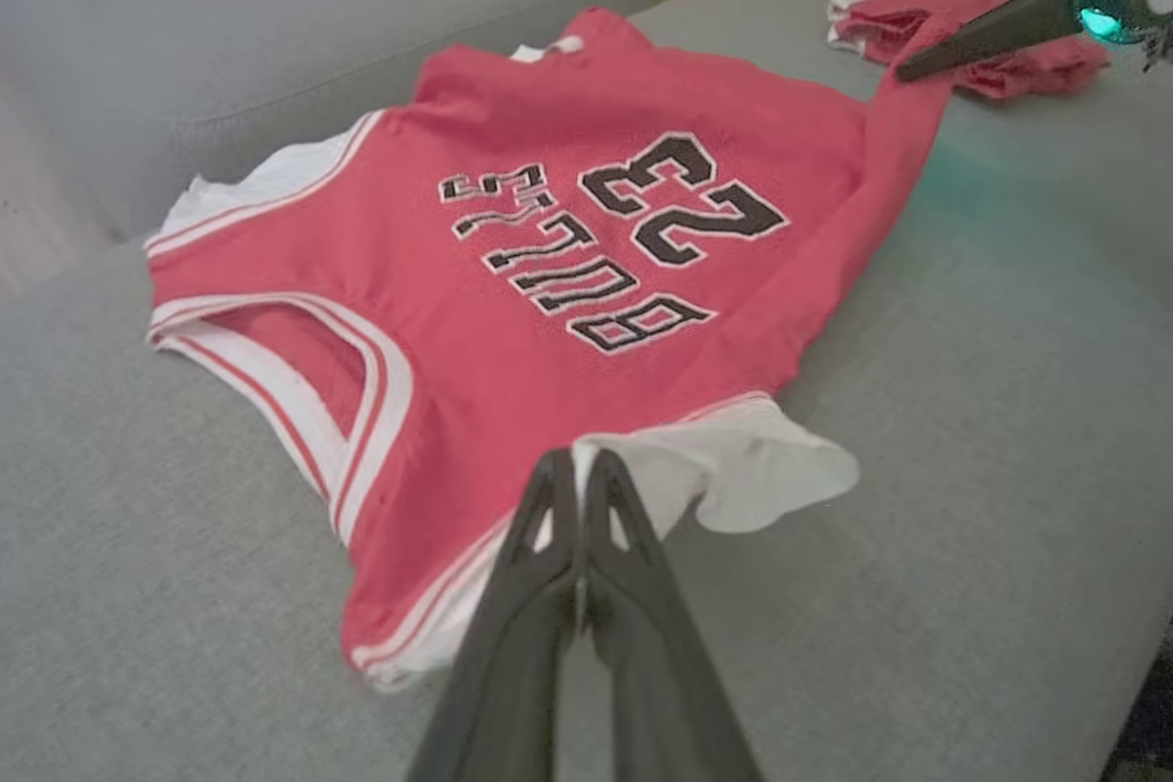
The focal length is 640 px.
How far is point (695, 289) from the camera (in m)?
0.299
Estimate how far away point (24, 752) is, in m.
0.190
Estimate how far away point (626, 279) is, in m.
0.299
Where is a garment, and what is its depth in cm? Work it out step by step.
Position in the image: (532, 271)
Endpoints: (275, 430), (929, 146)
Size in the image = sqrt((929 - 275)^2 + (430 - 146)^2) = 713 px
Real size ≈ 33.5 cm
Distance from the camera = focal length * real size / size in the image = 640 * 33.5 / 713 = 30.1 cm
